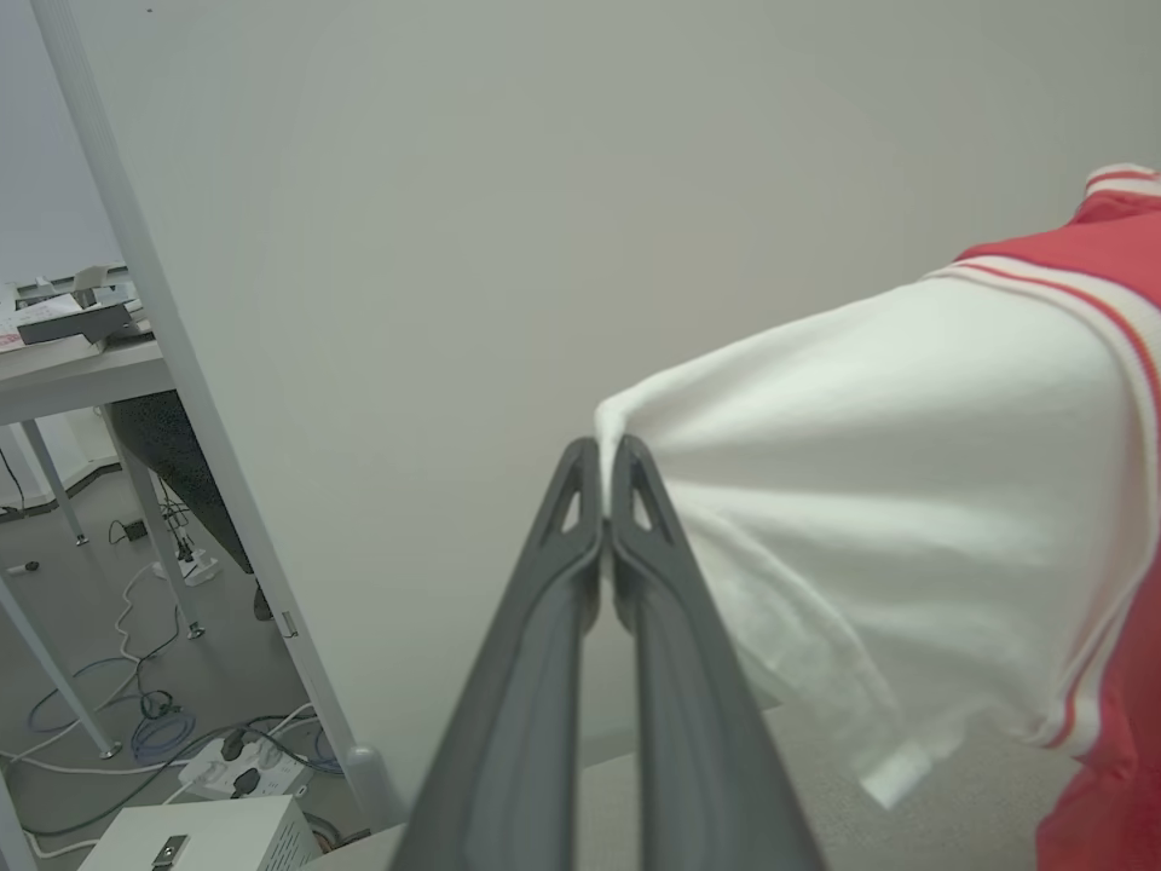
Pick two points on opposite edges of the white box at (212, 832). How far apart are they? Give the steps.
Real size: about 27.2 cm
Opposite edges: (104, 832), (312, 832)
Size in pixels = 312 - 104 = 208 px
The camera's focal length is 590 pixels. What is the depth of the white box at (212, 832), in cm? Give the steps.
Distance from the camera = focal length * real size / size in pixels = 590 * 27.2 / 208 = 77.2 cm
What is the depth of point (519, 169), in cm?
50.5
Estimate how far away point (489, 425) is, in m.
0.590
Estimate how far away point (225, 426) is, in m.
0.540
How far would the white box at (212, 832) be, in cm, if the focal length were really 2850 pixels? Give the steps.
Distance from the camera = focal length * real size / size in pixels = 2850 * 27.2 / 208 = 372.7 cm
